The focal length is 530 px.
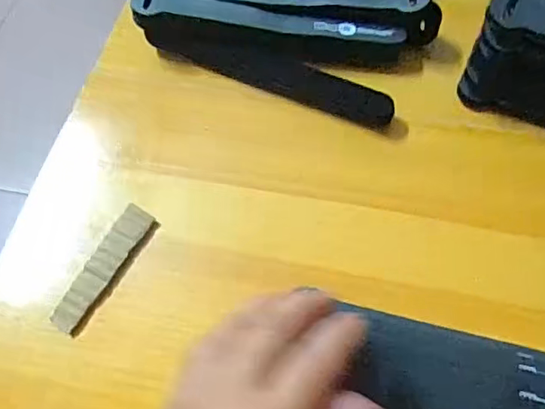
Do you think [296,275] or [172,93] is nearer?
[296,275]

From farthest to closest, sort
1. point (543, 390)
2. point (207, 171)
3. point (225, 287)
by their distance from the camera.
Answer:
1. point (207, 171)
2. point (225, 287)
3. point (543, 390)

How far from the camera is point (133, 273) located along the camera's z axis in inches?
13.00

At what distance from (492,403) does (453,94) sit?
211 millimetres

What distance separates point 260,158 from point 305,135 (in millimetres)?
37

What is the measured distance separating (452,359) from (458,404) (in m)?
0.024

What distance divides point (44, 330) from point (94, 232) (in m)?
0.066

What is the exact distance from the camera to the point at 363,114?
0.374 meters

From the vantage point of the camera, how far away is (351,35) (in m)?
0.382

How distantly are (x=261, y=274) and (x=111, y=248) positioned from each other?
0.098 m

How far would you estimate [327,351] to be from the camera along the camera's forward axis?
23.1 cm

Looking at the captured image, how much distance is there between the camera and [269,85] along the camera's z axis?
1.312 feet

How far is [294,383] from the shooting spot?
0.712 feet

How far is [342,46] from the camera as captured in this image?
38.5 cm

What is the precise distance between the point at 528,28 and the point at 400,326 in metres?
0.201

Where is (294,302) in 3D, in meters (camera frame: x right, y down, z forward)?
(0.011, 0.047, 0.253)

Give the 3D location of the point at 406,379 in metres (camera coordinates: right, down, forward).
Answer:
(0.074, 0.097, 0.291)

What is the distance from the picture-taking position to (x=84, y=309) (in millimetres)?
320

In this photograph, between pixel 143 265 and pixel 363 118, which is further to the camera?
pixel 363 118

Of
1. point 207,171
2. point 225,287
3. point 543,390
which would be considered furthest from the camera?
point 207,171

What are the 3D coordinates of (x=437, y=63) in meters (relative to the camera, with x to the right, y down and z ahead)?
(0.125, -0.107, 0.398)

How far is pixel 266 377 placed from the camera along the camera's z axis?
0.218 meters

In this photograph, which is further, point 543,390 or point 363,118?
point 363,118
